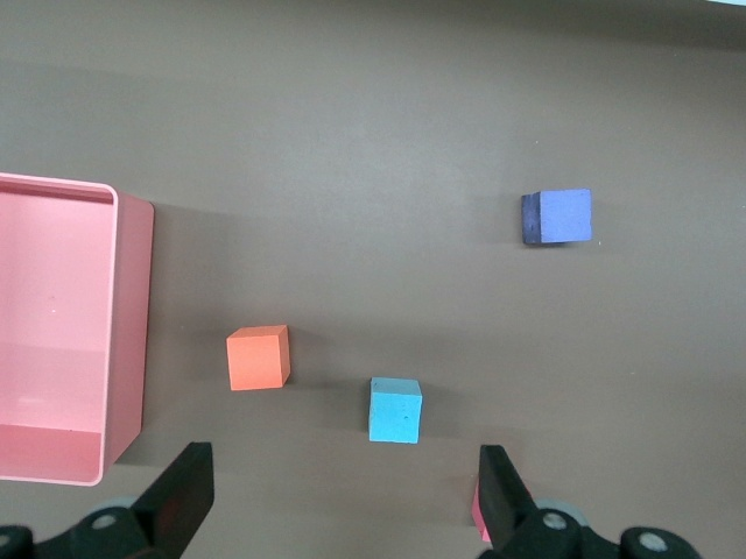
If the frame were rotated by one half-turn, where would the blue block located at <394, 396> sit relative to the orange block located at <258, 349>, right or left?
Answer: Left.
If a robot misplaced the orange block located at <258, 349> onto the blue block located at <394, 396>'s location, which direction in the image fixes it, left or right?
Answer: Left.
